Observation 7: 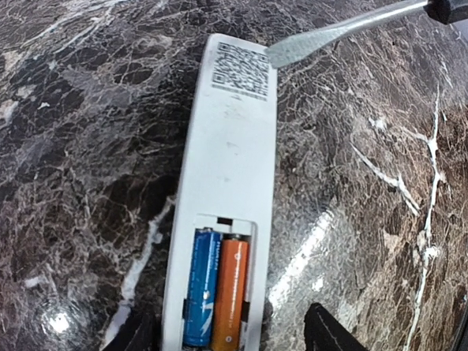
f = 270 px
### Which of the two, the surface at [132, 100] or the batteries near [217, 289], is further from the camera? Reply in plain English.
The surface at [132, 100] lies farther out.

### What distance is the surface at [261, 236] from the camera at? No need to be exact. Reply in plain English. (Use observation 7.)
Somewhere near 9 centimetres.

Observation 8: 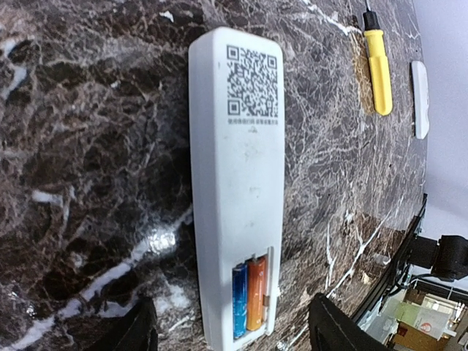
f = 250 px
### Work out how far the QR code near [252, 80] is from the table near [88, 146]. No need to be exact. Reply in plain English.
I get 6 centimetres.

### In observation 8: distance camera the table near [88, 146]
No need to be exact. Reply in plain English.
Estimated at 8 centimetres.

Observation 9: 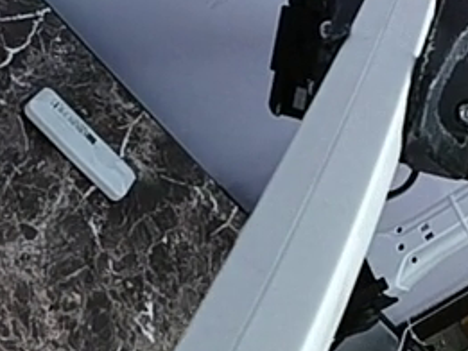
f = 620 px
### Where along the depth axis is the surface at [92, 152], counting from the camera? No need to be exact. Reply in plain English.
I'd estimate 60 centimetres.

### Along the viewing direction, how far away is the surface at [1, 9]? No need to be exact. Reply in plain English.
Roughly 63 centimetres from the viewpoint.

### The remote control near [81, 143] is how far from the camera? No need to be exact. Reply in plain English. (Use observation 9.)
Roughly 59 centimetres.

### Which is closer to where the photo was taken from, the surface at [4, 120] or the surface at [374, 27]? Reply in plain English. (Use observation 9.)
Closer: the surface at [374, 27]

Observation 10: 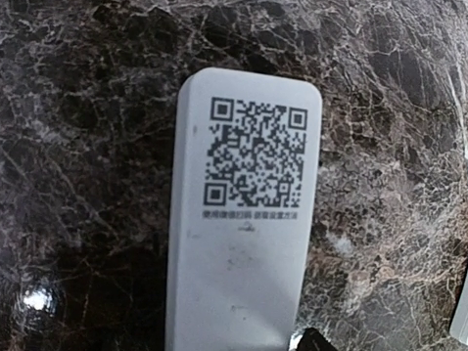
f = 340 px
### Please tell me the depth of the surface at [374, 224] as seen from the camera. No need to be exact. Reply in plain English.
12 centimetres, roughly.

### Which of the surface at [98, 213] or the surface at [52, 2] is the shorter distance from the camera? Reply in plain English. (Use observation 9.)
Should be the surface at [98, 213].

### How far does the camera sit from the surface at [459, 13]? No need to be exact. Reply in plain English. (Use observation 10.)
It's about 13 centimetres away.

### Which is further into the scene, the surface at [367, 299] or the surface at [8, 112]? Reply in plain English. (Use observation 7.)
The more distant is the surface at [367, 299].

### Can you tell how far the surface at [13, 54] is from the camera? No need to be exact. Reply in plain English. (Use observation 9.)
61 centimetres from the camera.

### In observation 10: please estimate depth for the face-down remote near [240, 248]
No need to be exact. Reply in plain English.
It's roughly 8 centimetres from the lens.

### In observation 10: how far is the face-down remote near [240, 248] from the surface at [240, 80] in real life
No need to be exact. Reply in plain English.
approx 4 centimetres

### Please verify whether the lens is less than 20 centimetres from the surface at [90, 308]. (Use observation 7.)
yes

